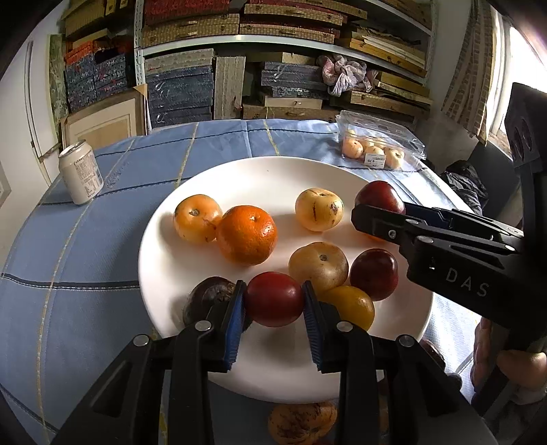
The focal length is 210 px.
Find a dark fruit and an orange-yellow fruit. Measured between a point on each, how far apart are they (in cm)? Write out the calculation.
Dark fruit: at (373, 272), depth ≈ 13.7 cm
Orange-yellow fruit: at (245, 232), depth ≈ 14.7 cm
Gap in the image plane ≈ 9.5 cm
Depth gap = 14.7 − 13.7 = 1.0 cm
Total distance = √(gap in the image plane² + depth gap²) = √(9.5² + 1.0²) = 9.6 cm
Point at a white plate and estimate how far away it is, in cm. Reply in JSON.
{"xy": [274, 368], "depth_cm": 11.1}
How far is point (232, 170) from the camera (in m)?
0.235
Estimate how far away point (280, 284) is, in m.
0.106
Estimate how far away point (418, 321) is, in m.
0.117
